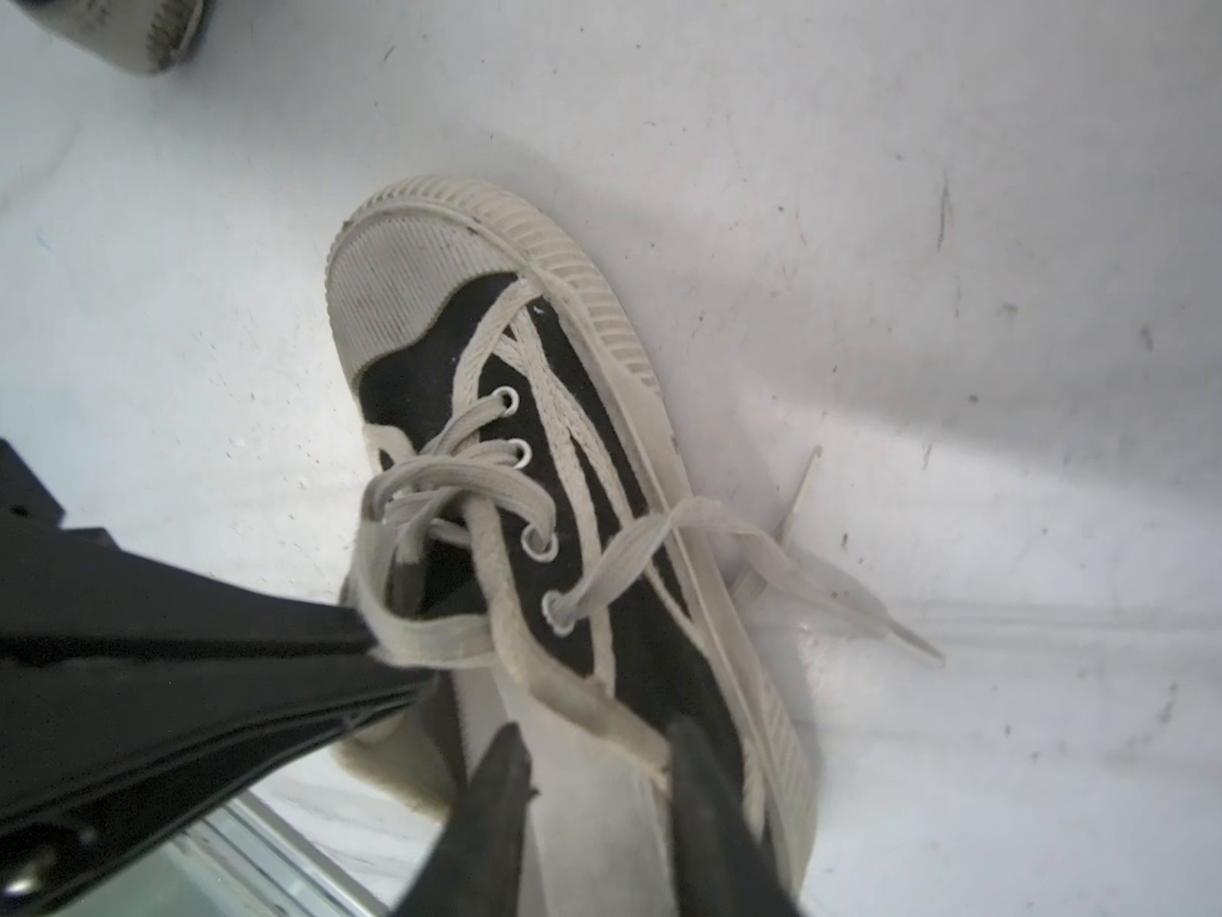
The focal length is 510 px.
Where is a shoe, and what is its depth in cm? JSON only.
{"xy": [533, 558], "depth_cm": 11.8}
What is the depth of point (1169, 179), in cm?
11.4
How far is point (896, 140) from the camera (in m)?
0.132
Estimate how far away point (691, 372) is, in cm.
16.3
